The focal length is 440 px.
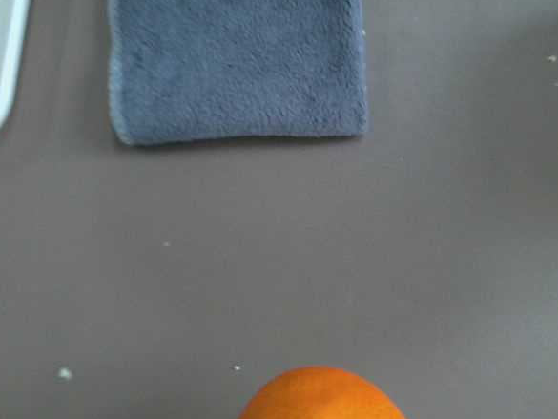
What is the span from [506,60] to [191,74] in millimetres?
157

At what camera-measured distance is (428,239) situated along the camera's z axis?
0.703 feet

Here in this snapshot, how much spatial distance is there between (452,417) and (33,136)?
0.247 meters

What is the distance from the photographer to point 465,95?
22.0 cm

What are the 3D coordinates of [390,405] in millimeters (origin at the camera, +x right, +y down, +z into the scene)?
(40, 70, 157)

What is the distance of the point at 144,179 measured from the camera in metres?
0.222

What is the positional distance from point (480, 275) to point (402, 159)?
6.7 cm

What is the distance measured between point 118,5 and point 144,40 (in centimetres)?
2.4

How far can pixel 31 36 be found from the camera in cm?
23.0

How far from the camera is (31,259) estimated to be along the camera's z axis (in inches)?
8.66

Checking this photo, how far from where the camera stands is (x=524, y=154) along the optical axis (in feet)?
0.710

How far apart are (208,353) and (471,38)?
205mm

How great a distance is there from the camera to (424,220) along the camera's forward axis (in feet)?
0.705

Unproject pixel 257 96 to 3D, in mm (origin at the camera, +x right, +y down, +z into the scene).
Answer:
(-10, -53, 208)

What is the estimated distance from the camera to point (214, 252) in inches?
8.55

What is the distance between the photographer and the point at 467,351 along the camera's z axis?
20.9 centimetres

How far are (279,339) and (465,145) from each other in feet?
0.432

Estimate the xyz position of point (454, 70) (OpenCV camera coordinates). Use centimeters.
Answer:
(8.9, -7.0, 22.1)
